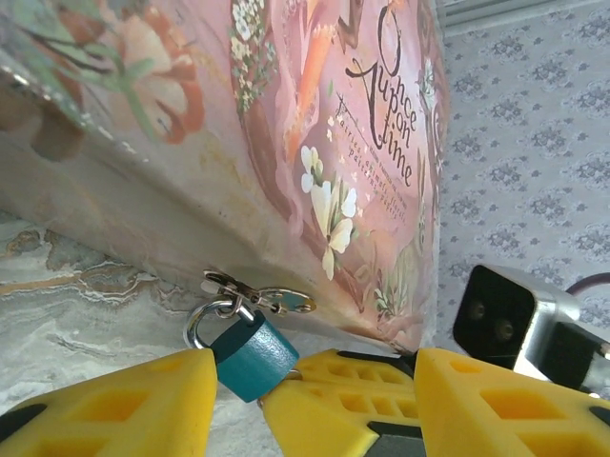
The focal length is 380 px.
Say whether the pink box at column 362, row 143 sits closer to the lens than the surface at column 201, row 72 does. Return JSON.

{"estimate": false}

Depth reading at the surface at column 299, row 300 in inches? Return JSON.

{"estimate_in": 4.4}

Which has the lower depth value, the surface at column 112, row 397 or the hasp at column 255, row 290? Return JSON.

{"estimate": "surface at column 112, row 397"}

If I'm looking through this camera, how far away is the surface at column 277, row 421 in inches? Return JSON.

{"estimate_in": 5.2}

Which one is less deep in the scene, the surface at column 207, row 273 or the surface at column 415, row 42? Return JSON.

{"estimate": "surface at column 207, row 273"}

